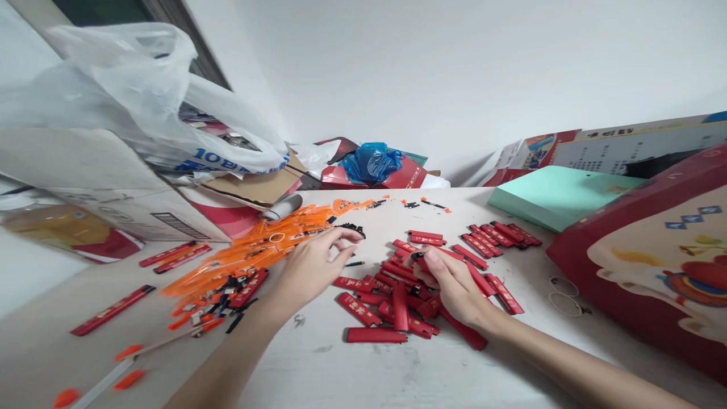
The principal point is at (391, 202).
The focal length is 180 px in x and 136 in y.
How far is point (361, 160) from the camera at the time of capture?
0.796 meters

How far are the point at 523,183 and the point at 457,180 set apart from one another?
76.5 centimetres

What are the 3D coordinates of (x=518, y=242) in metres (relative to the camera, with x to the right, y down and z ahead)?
(0.272, 0.113, 0.384)

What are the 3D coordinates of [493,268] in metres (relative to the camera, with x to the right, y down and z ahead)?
(0.193, 0.164, 0.339)

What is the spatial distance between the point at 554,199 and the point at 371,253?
1.511ft

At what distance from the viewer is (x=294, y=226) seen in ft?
1.401

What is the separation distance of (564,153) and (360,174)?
30.34 inches

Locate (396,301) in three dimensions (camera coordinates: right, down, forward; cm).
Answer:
(0.7, 18.4, 25.4)

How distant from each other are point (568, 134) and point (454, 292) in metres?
0.844

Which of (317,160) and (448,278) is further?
(317,160)

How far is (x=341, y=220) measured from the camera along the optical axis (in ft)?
1.495

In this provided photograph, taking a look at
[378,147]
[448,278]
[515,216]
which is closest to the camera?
[448,278]

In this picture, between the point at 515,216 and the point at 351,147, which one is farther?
the point at 351,147

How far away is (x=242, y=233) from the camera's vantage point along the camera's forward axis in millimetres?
394

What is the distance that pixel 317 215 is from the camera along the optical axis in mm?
463

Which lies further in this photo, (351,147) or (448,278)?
(351,147)

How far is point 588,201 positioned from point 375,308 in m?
0.550

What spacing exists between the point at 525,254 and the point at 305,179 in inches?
35.06

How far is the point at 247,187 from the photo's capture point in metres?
0.359

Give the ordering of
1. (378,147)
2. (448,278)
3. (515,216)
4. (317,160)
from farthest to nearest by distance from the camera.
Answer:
(378,147), (317,160), (515,216), (448,278)

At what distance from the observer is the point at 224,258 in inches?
13.61

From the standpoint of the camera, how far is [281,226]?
42.2cm

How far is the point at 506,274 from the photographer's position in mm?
331
